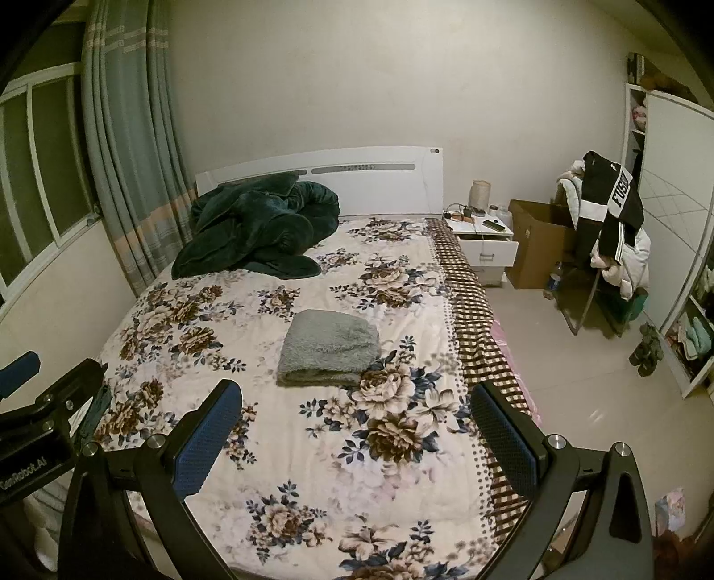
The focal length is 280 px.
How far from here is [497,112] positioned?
4.966ft

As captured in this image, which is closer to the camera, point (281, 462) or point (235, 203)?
point (281, 462)

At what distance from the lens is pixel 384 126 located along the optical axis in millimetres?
1643

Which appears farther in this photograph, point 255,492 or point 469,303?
point 469,303

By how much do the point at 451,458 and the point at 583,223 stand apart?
68.07 inches

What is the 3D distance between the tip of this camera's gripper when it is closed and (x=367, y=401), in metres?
0.685

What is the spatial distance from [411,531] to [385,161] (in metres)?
2.014

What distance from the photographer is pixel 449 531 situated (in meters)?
0.467

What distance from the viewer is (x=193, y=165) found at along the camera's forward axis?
1.718 m

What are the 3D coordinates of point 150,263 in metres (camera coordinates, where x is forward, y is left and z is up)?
(1.452, 1.376, 0.274)

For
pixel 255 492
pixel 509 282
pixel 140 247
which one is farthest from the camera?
pixel 509 282

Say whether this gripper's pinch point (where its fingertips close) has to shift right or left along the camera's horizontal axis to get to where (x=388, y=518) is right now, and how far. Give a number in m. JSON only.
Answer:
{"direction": "right", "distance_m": 0.071}

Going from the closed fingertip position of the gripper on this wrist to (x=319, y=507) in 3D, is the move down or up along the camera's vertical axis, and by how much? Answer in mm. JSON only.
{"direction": "down", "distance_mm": 451}

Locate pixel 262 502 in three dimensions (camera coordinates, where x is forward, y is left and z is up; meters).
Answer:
(0.535, 0.239, -0.493)

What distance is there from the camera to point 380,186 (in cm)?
185.8

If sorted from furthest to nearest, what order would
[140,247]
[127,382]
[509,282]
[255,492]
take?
1. [509,282]
2. [140,247]
3. [127,382]
4. [255,492]

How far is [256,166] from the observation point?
1757 mm

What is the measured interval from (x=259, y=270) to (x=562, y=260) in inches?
84.24

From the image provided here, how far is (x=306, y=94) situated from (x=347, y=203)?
0.877 meters

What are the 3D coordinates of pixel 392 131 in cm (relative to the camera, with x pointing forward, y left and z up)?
(166.7, -24.2, 122.0)

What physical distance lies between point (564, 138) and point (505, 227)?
110.6cm

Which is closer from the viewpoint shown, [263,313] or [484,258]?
[263,313]

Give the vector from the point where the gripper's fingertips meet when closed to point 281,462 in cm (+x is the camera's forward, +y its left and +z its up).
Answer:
(49.3, 20.1, -37.5)

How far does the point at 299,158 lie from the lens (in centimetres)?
174.4

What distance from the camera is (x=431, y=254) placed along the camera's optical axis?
1.425 metres

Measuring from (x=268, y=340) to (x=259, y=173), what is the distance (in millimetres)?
1421

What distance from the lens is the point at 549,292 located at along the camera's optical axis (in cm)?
191.8
